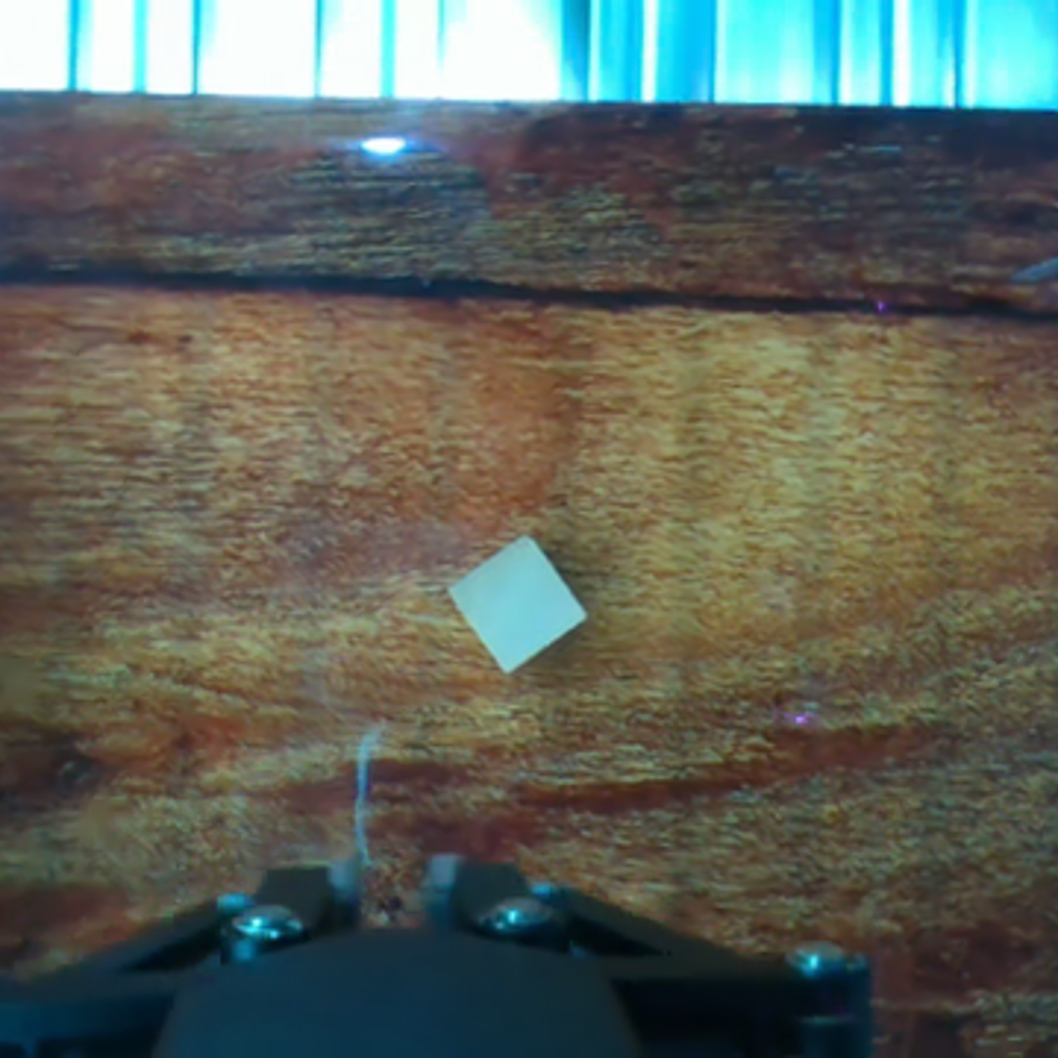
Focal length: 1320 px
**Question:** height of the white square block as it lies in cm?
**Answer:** I'd say 2.5 centimetres.

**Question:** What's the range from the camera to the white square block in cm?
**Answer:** Somewhere near 40.2 centimetres.

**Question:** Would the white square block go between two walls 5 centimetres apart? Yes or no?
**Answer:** yes

